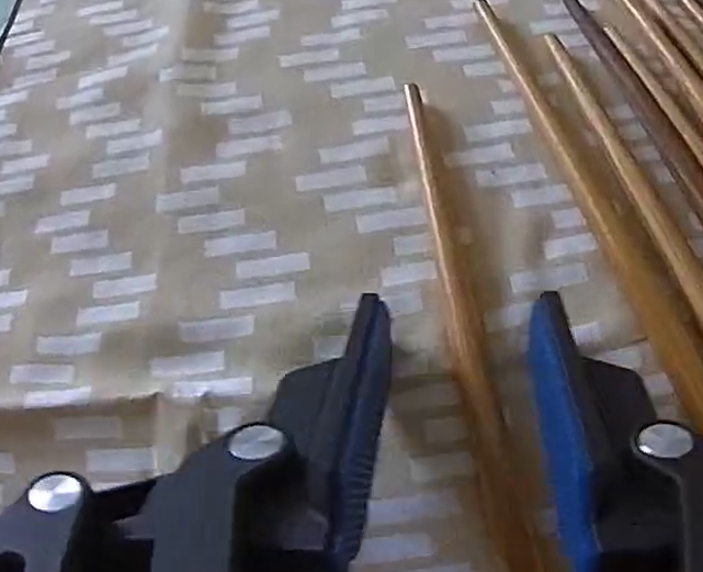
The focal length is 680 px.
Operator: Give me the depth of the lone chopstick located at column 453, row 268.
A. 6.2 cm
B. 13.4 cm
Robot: B
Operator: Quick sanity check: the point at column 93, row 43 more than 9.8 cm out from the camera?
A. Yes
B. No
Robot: A
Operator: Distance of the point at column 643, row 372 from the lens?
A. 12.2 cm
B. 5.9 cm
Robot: A
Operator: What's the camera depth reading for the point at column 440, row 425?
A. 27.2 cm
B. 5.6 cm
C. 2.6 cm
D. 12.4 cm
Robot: D
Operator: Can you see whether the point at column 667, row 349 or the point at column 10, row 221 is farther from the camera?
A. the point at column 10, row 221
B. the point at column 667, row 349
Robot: A
